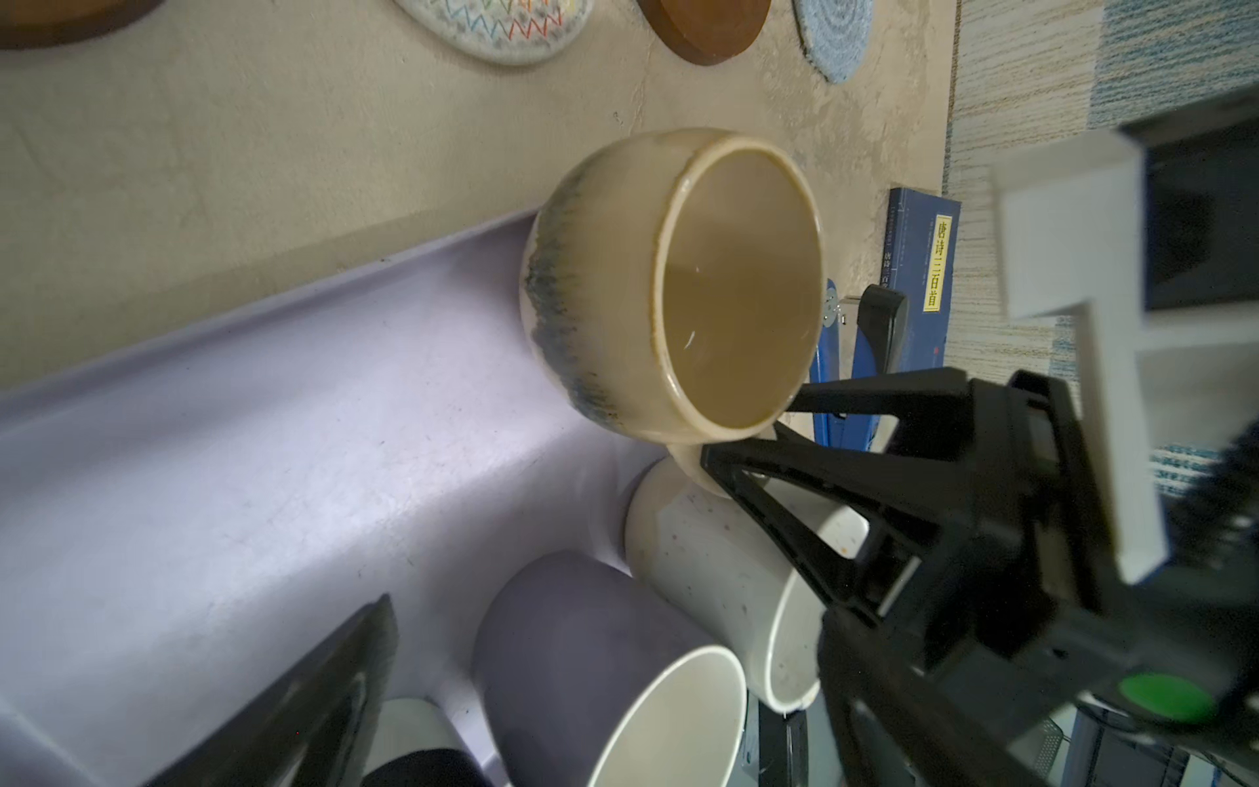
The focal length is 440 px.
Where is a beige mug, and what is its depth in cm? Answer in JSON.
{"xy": [644, 236], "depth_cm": 10.6}
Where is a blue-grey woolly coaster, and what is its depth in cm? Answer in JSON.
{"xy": [837, 61], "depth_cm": 29.9}
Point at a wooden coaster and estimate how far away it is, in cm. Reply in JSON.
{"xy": [705, 31], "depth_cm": 21.2}
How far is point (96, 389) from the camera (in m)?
0.11
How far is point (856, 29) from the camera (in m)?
0.31
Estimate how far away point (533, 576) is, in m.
0.20
